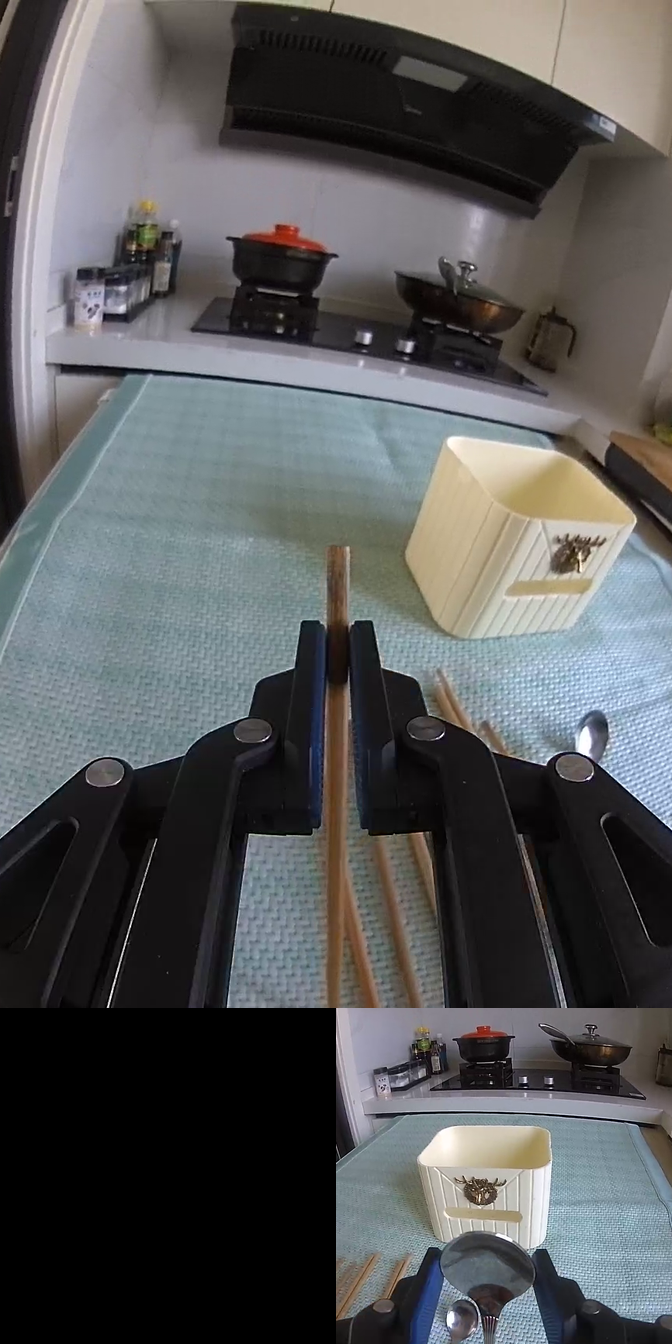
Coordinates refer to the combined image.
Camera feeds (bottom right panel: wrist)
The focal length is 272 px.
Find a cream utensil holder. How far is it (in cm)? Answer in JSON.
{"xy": [490, 1181], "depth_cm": 30.0}
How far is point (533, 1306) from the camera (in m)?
0.28
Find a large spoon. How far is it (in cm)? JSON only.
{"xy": [488, 1266], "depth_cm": 10.7}
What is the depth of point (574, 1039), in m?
0.80
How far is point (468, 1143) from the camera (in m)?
0.41
